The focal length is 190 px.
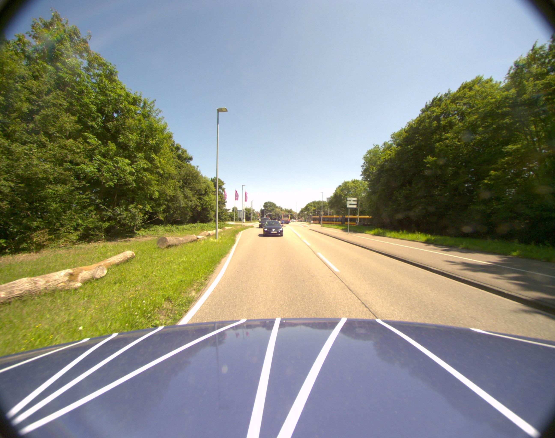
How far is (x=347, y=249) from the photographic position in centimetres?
1213

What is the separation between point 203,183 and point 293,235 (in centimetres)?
1313

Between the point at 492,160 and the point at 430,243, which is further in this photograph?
the point at 492,160

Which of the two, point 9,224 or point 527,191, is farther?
point 527,191

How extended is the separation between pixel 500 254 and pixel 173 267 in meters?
13.1

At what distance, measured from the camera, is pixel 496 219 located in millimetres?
13435

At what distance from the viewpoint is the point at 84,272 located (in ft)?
17.6

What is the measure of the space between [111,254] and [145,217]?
4967mm

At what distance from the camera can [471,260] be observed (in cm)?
824

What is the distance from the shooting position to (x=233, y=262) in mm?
7538

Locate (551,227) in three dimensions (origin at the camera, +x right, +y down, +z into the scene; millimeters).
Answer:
(15808, 375, 11269)

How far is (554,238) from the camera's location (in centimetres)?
1195

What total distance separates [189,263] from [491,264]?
1125 cm

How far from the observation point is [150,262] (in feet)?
22.8

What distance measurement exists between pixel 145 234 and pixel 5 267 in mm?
8441

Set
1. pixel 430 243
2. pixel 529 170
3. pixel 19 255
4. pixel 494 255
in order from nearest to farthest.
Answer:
1. pixel 19 255
2. pixel 494 255
3. pixel 430 243
4. pixel 529 170

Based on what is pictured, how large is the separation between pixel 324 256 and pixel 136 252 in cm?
842

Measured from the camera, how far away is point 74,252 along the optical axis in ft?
28.2

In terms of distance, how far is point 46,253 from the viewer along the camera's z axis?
8045 mm

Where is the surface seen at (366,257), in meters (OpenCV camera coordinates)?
(4.34, 1.78, 9.63)

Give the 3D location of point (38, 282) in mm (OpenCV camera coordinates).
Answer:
(-5544, 1406, 4492)

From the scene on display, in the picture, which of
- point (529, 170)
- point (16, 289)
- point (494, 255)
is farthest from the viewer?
point (529, 170)
